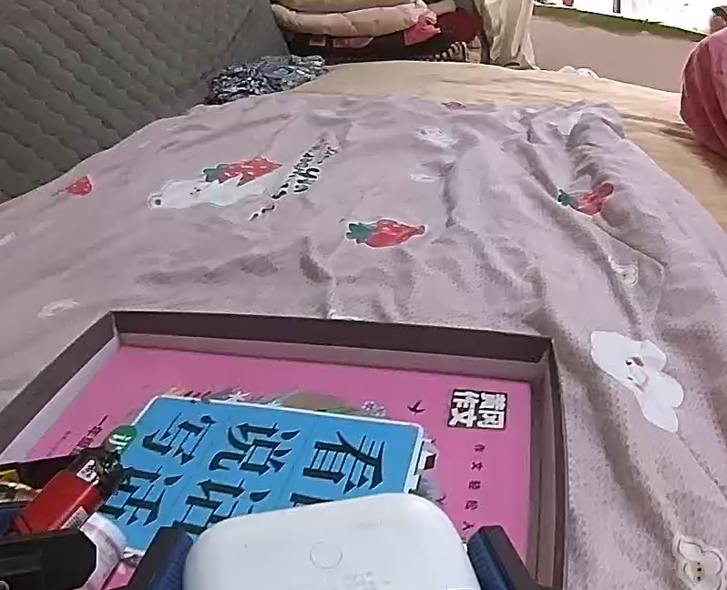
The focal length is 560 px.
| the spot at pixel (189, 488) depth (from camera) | 26.1cm. |
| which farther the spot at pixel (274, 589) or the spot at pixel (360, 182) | The spot at pixel (360, 182). |
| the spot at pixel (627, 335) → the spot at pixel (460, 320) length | 12.6cm. |
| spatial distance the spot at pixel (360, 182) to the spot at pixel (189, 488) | 44.9cm. |
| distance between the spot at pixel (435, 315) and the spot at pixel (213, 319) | 16.1cm. |
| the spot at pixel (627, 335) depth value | 37.8cm. |
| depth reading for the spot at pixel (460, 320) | 40.6cm. |
